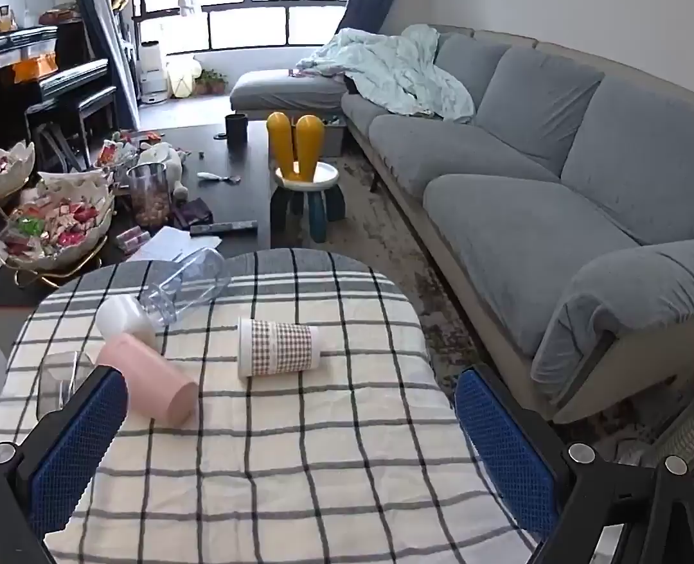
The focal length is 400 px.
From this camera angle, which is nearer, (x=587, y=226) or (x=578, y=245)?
(x=578, y=245)

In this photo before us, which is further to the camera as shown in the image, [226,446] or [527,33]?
[527,33]

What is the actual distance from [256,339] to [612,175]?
1241 mm

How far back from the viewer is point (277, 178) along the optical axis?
153.7cm

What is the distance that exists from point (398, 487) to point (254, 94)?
2.51 metres

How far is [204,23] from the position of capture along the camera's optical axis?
368.9 cm

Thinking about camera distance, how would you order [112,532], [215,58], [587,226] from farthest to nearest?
[215,58]
[587,226]
[112,532]

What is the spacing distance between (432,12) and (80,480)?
147.40 inches

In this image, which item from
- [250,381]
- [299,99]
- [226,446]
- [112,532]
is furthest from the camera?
[299,99]

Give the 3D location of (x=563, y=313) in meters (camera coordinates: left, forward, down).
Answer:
(-0.367, 0.596, 0.058)

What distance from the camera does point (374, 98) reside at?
195.7cm

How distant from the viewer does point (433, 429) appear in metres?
0.41

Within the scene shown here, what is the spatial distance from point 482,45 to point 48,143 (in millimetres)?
2718

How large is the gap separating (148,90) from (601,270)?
4.87m

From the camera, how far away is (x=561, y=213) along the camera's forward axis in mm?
1049

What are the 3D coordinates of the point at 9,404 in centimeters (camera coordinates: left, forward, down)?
(41.9, 34.9, 16.9)

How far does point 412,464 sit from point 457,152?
124.6 cm

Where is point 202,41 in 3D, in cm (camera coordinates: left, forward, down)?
(163.2, 382.9, -285.5)

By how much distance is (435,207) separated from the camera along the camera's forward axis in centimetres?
117.8

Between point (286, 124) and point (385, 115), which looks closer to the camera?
point (286, 124)

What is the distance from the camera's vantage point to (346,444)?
1.301 feet

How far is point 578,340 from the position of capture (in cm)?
58.7

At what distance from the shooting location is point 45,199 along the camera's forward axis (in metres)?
0.73
